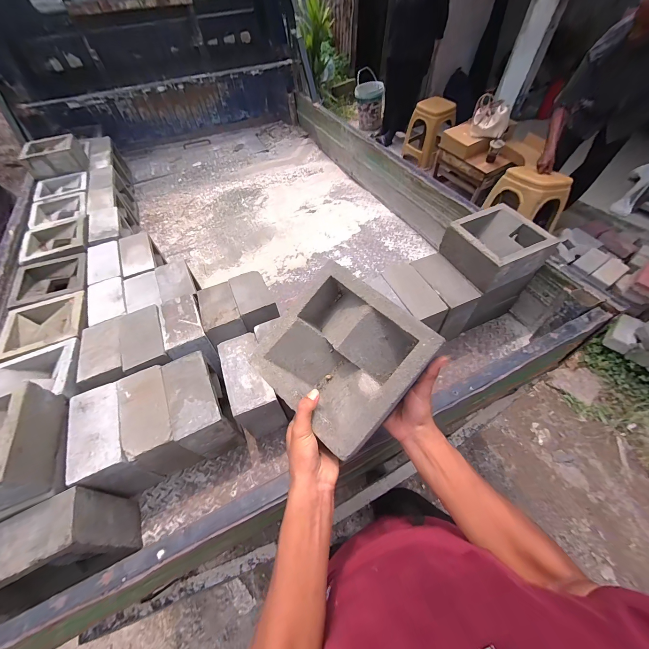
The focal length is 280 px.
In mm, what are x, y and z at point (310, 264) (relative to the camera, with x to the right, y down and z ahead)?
(-61, -258, 1206)

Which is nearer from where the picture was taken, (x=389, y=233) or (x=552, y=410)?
(x=389, y=233)

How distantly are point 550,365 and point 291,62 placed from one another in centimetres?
199.6

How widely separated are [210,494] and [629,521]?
1765 mm

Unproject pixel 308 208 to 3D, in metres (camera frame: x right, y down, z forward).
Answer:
(-0.078, -0.579, 1.407)

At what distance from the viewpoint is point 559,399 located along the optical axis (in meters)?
1.546

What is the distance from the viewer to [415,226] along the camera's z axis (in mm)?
1251

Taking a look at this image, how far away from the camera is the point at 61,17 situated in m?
1.272

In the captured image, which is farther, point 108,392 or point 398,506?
point 398,506

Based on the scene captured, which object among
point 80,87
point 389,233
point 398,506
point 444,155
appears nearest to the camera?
point 398,506

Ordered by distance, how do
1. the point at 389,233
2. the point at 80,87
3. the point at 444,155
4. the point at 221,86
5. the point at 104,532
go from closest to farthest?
the point at 104,532, the point at 389,233, the point at 80,87, the point at 221,86, the point at 444,155

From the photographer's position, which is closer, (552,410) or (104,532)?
(104,532)

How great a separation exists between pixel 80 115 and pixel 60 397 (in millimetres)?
1745

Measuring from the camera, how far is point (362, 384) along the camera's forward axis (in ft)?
1.251

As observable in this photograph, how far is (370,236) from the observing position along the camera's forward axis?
4.144 ft

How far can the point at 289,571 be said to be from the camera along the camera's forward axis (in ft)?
1.061

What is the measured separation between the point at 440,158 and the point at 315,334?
240.1 cm

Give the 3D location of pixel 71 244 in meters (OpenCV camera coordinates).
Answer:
(-0.942, -0.296, 1.051)

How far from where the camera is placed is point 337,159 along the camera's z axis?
5.395 ft

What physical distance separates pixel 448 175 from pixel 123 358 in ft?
8.266

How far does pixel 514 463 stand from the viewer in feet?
4.534

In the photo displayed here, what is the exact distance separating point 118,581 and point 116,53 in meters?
2.073

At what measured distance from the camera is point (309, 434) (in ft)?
1.178
